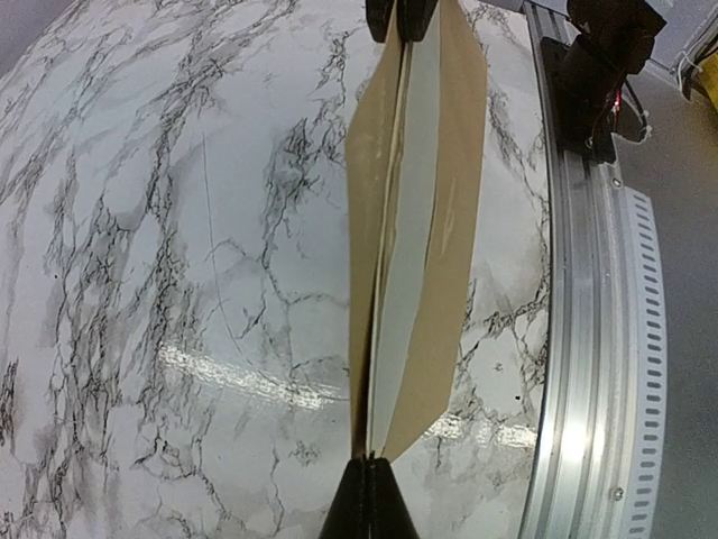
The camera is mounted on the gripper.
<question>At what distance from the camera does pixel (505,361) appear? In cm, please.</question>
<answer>23.6 cm</answer>
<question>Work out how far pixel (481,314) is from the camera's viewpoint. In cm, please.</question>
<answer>24.6 cm</answer>
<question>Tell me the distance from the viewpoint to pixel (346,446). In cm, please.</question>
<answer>21.1 cm</answer>
